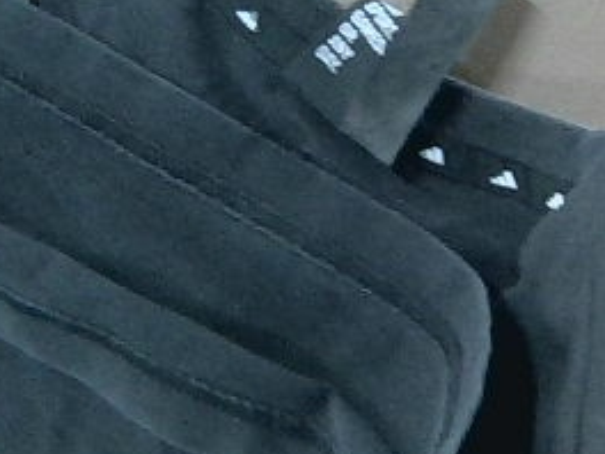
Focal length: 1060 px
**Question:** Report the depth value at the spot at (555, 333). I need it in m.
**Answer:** Roughly 0.227 meters.

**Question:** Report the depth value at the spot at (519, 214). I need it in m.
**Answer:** Roughly 0.261 meters.

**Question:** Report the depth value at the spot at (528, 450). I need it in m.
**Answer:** Roughly 0.218 meters.

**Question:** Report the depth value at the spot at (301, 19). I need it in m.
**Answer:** Roughly 0.269 meters.

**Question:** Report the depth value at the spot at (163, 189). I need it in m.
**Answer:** Roughly 0.280 meters.

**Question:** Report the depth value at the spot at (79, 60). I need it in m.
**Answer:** Roughly 0.284 meters.

